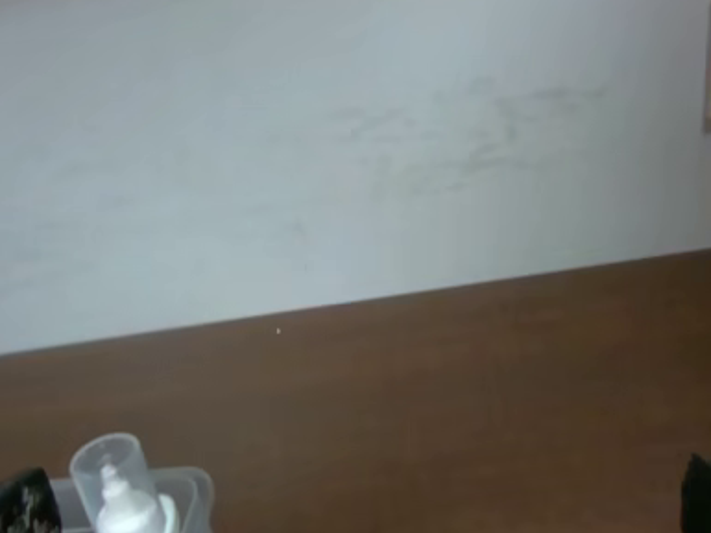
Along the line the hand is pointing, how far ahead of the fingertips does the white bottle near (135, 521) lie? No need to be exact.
about 5 in
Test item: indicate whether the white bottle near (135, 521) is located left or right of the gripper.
left
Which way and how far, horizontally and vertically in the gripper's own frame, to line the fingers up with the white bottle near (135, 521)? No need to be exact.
left by 4 in, down by 5 in
